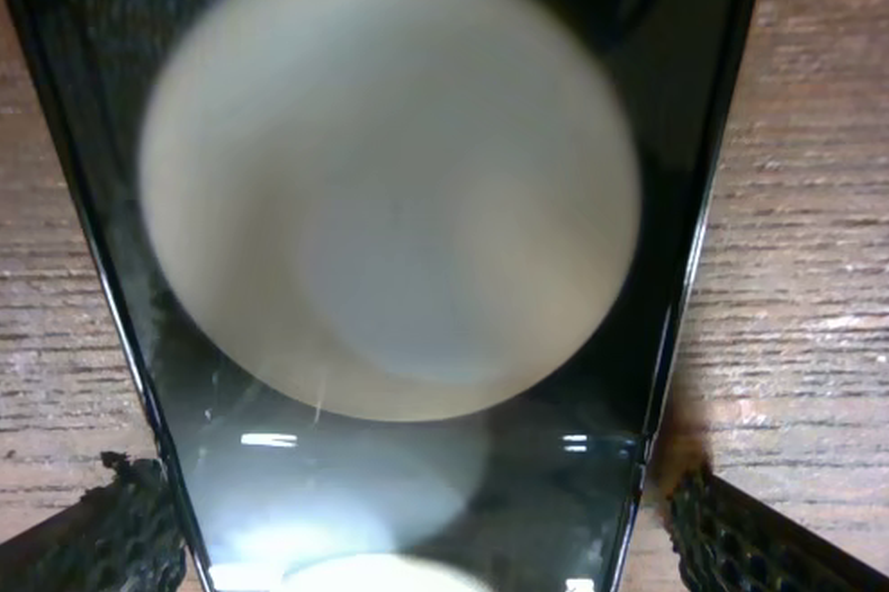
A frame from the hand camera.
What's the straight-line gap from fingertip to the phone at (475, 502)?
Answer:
0.6cm
